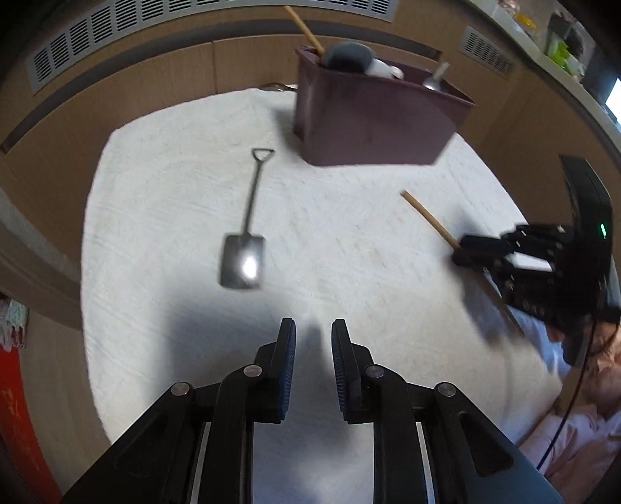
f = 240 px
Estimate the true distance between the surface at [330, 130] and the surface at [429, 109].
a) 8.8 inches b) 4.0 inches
b
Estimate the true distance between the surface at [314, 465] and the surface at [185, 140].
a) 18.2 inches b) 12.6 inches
b
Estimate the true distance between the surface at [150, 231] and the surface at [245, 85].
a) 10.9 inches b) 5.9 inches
a
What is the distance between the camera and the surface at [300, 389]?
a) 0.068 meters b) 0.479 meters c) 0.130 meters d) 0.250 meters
c
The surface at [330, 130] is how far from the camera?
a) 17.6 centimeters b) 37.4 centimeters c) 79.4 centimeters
a
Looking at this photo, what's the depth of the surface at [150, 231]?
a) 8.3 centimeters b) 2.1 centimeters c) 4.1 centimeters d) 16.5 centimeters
d
